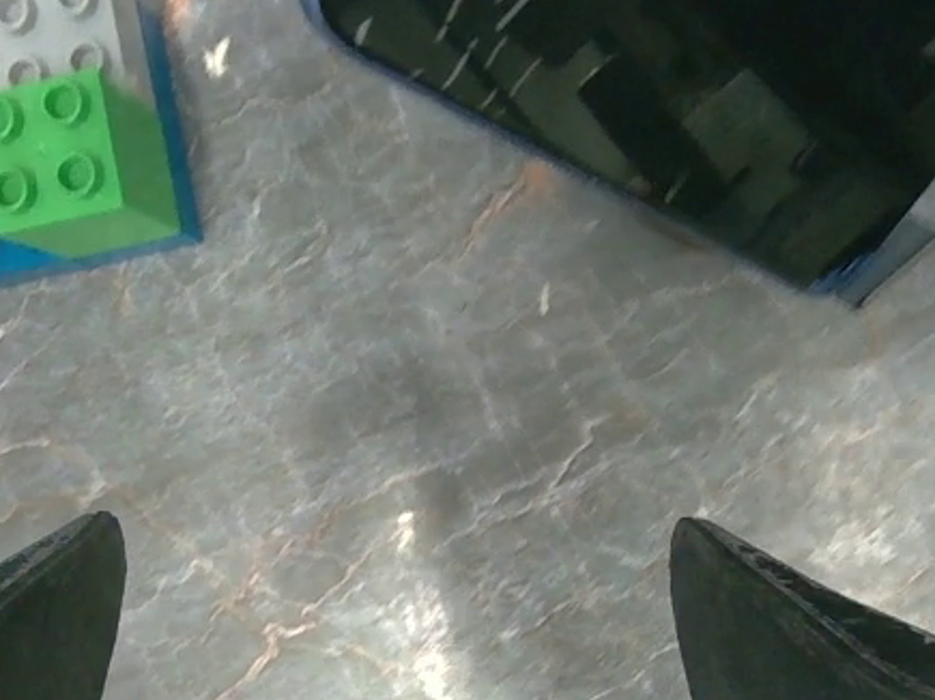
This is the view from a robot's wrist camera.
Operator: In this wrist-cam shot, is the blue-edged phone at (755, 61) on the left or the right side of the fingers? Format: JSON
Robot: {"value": "right"}
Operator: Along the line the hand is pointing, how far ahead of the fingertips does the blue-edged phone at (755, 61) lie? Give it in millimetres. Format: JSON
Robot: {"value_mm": 73}
